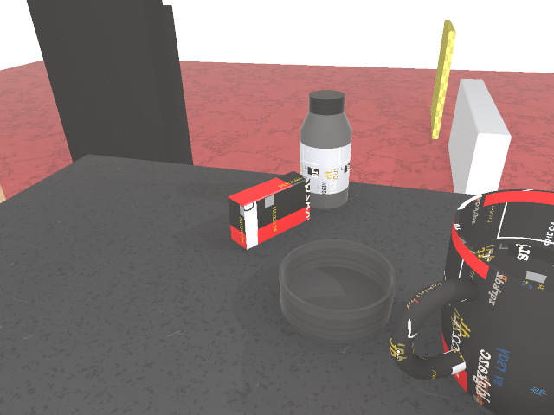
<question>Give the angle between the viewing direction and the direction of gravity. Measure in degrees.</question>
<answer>61</answer>
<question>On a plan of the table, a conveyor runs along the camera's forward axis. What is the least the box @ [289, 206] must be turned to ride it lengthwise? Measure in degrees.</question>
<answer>50</answer>
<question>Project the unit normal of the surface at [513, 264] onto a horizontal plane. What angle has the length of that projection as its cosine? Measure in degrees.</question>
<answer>7</answer>
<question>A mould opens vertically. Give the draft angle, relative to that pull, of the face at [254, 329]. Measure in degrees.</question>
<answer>90</answer>
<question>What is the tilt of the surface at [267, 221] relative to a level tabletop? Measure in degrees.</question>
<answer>90</answer>
